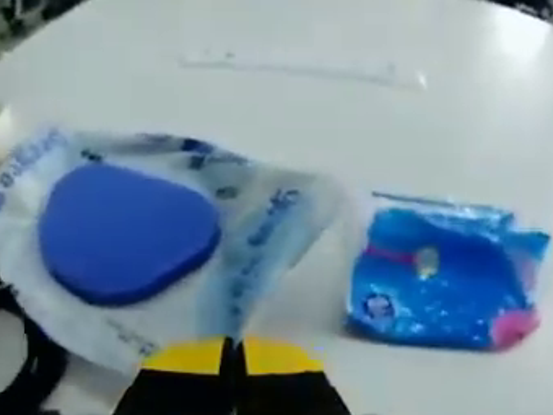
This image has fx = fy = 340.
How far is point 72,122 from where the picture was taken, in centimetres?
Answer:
roughly 31.0 cm
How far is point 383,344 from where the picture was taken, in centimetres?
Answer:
roughly 17.7 cm
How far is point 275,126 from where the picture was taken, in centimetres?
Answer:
roughly 30.0 cm
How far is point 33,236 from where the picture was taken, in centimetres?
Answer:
roughly 16.0 cm
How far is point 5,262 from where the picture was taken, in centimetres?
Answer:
roughly 14.7 cm
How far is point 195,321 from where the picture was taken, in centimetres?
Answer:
roughly 13.3 cm
